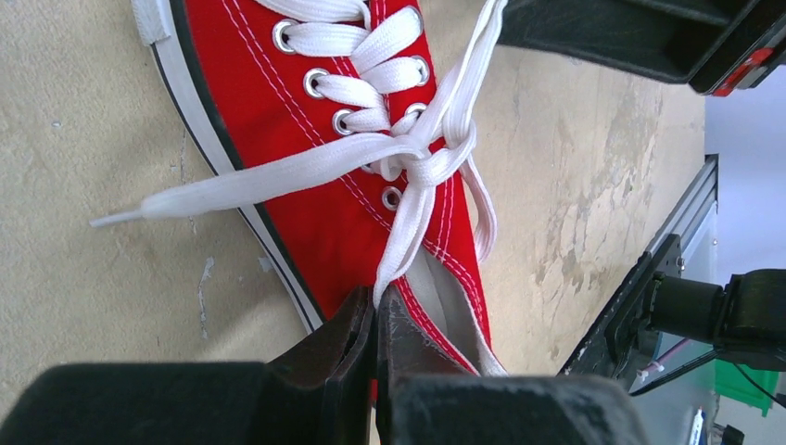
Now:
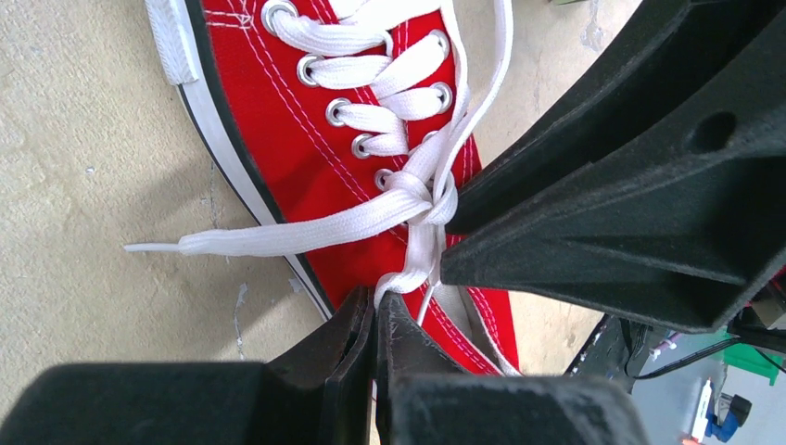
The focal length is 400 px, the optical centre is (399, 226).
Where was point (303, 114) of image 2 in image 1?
[279, 81]
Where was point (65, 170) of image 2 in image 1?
[30, 121]
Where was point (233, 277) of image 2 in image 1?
[199, 249]
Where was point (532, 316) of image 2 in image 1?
[513, 323]
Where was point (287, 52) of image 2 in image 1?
[263, 15]
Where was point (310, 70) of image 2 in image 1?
[286, 37]
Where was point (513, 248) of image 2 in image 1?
moved
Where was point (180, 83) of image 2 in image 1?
[153, 43]
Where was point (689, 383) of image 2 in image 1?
[680, 411]
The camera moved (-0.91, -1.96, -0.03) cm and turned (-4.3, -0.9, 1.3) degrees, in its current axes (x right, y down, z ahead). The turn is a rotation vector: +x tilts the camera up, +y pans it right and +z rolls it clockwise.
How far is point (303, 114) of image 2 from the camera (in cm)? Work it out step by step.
Same point in image 1: (279, 81)
Lens distortion: small
Corrected for the turn = (279, 81) rotated by (4.3, 0.9, -1.3) degrees = (279, 50)
Shift in y = 50 - 114 = -64 px
Pixels from centre = 50 - 226 = -176 px
Depth = (focal length * move down - pixels from centre * move ahead) / shift = (400 * (-1.96) - (-176) * (-0.03)) / (-64) = (-784 - 5.28) / (-64) = -789.28 / (-64) = 12.3 cm
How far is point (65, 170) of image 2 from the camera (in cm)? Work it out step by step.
Same point in image 1: (30, 121)
Lens distortion: small
Corrected for the turn = (30, 121) rotated by (4.3, 0.9, -1.3) degrees = (31, 98)
Shift in y = 98 - 170 = -72 px
Pixels from centre = 98 - 226 = -128 px
Depth = (focal length * move down - pixels from centre * move ahead) / shift = (400 * (-1.96) - (-128) * (-0.03)) / (-72) = (-784 - 3.84) / (-72) = -787.84 / (-72) = 10.9 cm
